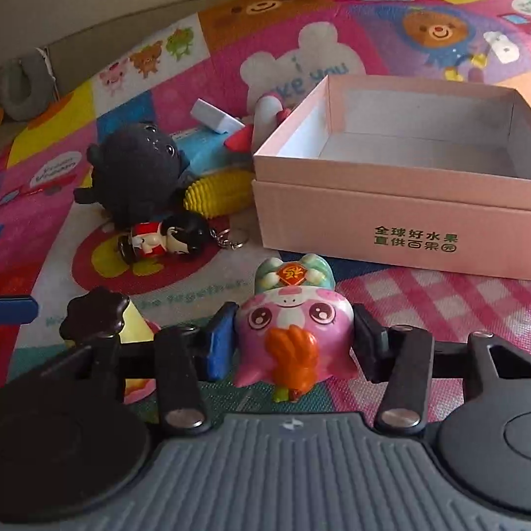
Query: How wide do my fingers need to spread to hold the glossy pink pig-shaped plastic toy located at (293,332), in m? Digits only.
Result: 0.036
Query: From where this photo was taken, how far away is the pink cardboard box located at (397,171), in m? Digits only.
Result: 0.181
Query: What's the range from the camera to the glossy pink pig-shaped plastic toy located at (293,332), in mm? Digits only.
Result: 105
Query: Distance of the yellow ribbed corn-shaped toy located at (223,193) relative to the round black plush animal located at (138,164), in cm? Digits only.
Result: 6.7
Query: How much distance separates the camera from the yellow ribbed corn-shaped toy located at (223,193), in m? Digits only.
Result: 0.269
